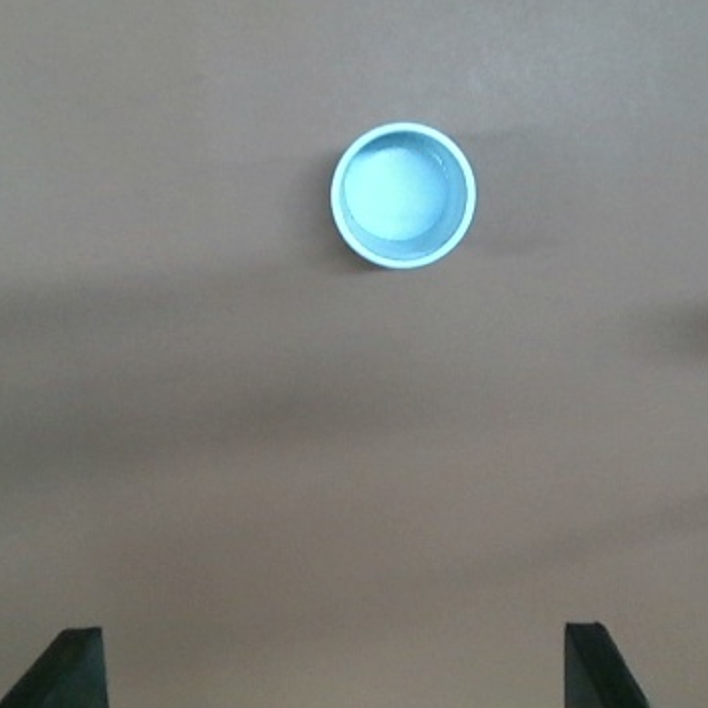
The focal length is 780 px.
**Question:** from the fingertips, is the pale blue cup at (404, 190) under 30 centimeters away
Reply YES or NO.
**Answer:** NO.

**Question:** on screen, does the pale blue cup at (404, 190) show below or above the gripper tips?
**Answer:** Above.

